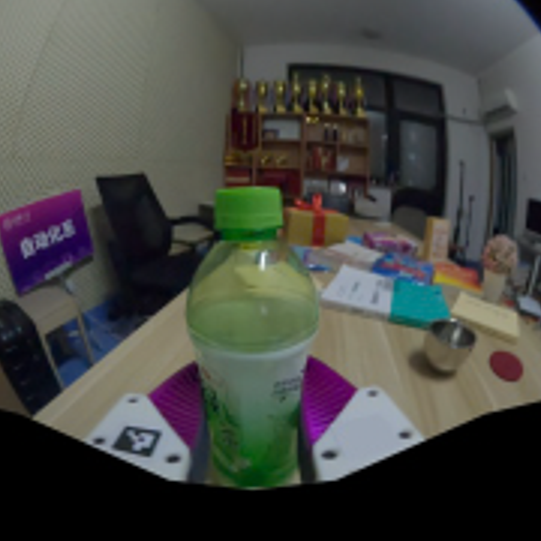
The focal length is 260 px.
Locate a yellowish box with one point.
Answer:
[488, 314]

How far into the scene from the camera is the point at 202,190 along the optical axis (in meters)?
2.666

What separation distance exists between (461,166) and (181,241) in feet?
11.902

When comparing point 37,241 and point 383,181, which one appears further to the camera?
point 383,181

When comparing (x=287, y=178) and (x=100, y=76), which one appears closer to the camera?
(x=100, y=76)

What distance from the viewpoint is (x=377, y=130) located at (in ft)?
9.163

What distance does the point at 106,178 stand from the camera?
1.140 metres

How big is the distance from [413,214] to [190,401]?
3184 mm

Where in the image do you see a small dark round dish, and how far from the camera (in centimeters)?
(446, 350), 26.1 centimeters

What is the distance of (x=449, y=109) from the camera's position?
7.877 ft

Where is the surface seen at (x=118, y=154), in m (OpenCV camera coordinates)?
(-1.005, -0.757, 1.407)

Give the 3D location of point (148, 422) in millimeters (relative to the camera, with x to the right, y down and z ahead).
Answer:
(-43, 57, 76)

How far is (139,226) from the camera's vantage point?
4.396 ft

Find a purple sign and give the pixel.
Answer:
[43,229]

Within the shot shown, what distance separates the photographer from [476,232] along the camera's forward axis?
2.905 metres

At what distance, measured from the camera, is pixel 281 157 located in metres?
3.013

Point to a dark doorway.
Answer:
[416,142]

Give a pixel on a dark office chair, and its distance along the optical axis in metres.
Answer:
[136,229], 1.314 metres

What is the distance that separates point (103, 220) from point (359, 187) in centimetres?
275.1

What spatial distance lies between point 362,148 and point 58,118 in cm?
308.6

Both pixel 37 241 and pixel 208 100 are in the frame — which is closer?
pixel 37 241

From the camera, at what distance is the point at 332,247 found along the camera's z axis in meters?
0.777

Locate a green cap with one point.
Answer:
[247, 211]
